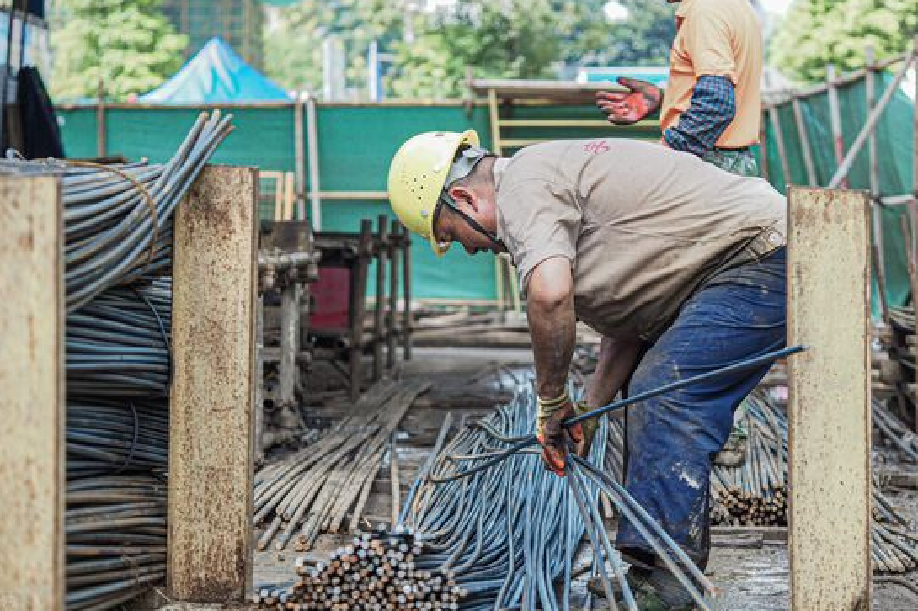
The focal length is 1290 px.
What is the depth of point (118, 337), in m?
3.42
